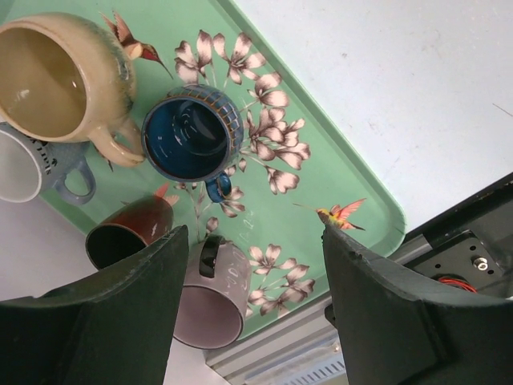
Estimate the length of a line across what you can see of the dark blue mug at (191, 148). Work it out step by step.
Physical span ≈ 8.6 cm
Edge pixels: (175, 180), (220, 91)
Apparent span = √((220 − 175)² + (180 − 91)²) = 100 px
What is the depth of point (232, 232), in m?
0.368
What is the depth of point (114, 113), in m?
0.256
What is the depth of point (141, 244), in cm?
31.3
